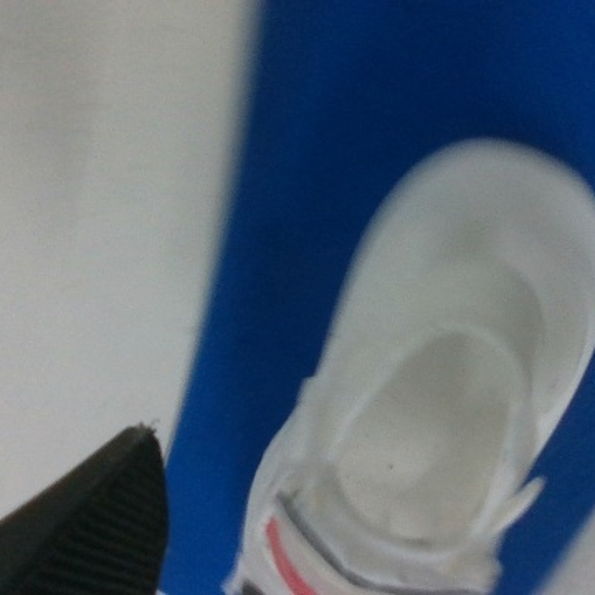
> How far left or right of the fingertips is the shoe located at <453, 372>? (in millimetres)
right by 18
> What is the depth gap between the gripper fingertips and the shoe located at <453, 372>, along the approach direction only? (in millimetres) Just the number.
48
